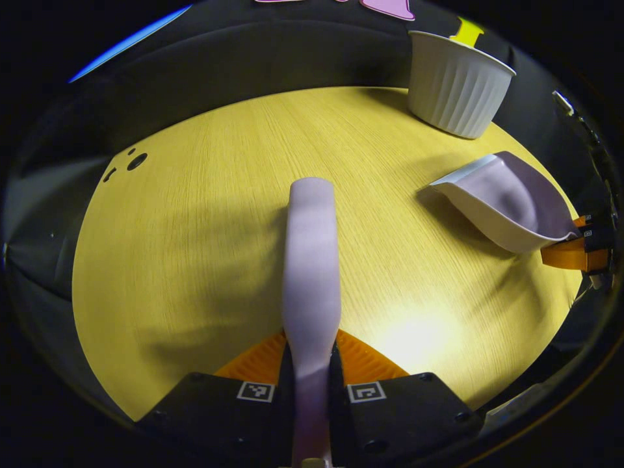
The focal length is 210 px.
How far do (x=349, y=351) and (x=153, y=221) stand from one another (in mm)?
264

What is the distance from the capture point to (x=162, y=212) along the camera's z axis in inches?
8.38

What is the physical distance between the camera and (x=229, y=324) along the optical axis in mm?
153

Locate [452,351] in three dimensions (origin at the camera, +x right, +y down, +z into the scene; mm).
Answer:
(131, 123, 130)

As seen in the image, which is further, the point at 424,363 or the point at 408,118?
the point at 408,118

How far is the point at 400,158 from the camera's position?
9.82 inches

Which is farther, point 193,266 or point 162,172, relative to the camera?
point 162,172

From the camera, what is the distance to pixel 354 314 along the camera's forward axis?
0.510 feet

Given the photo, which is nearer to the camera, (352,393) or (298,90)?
(352,393)

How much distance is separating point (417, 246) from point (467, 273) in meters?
0.067

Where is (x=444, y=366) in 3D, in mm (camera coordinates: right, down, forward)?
(122, 137, 123)

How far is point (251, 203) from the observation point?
21.5 cm

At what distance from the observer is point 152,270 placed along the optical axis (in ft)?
0.570

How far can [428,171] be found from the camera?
237 millimetres

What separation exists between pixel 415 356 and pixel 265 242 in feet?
0.595

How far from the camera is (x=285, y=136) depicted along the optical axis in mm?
278

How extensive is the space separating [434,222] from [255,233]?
18.8 centimetres

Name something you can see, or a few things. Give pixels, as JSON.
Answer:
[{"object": "broom", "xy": [310, 259]}]
